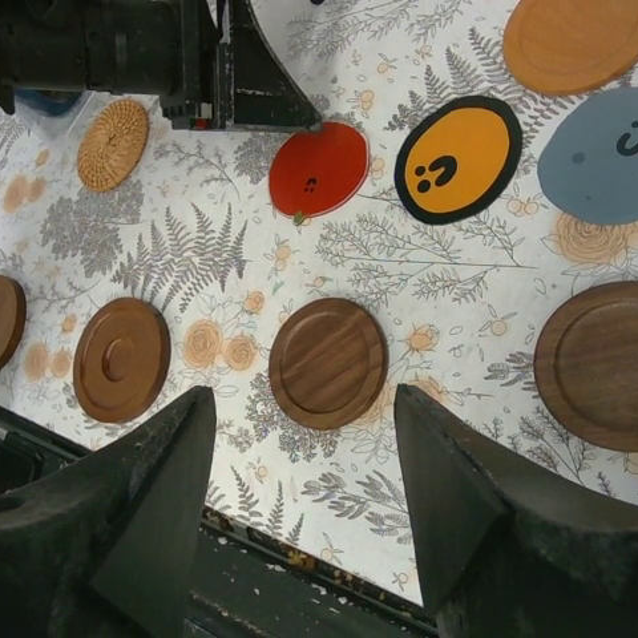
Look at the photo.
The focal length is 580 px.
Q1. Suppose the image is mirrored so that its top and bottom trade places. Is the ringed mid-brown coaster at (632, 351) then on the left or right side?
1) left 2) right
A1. 2) right

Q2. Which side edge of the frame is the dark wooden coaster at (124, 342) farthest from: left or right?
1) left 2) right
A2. 2) right

